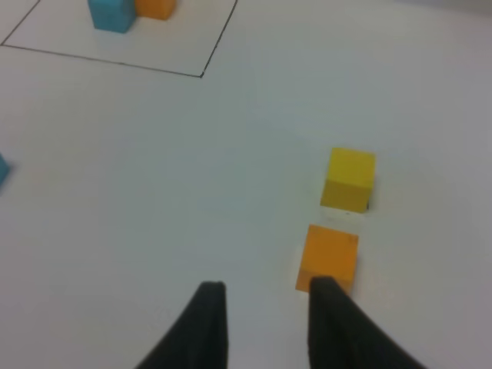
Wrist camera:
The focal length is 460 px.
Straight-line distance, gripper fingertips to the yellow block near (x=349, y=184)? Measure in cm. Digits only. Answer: 29.7
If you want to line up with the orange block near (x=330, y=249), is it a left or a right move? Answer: right
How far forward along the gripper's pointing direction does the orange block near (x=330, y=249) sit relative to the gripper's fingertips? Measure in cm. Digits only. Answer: 21.8
